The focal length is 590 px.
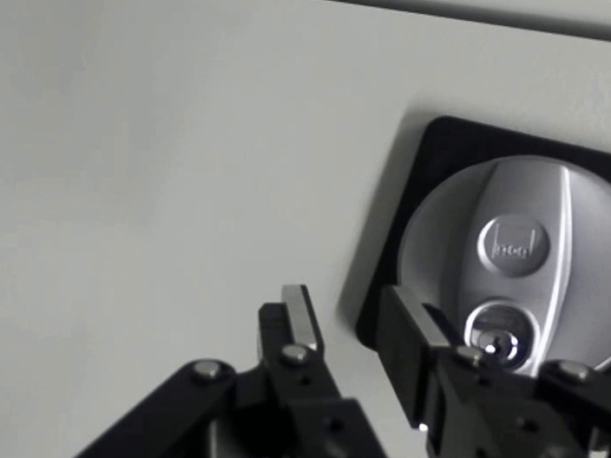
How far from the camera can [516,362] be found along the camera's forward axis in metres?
0.192

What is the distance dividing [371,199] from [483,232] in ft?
0.152

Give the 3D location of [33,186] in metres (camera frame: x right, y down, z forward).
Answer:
(-0.147, -0.023, 0.306)

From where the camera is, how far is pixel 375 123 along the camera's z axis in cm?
23.2

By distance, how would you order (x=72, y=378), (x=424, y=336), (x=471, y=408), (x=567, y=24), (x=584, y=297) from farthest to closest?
1. (x=72, y=378)
2. (x=567, y=24)
3. (x=584, y=297)
4. (x=424, y=336)
5. (x=471, y=408)

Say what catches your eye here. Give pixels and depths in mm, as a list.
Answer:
- round cabinet lock [535, 255]: 194 mm

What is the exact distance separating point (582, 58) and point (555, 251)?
0.213ft

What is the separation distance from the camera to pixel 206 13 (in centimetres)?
26.7

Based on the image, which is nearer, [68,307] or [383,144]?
[383,144]

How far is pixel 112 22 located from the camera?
289mm

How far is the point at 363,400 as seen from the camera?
0.746ft

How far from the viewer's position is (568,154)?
0.203 metres

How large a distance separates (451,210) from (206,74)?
124mm

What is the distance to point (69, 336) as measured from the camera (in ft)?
0.949

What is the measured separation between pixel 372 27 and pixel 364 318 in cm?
11.1

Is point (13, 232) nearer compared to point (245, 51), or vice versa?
point (245, 51)

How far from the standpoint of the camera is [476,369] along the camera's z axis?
128 millimetres

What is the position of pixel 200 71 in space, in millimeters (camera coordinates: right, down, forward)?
(-48, -71, 266)
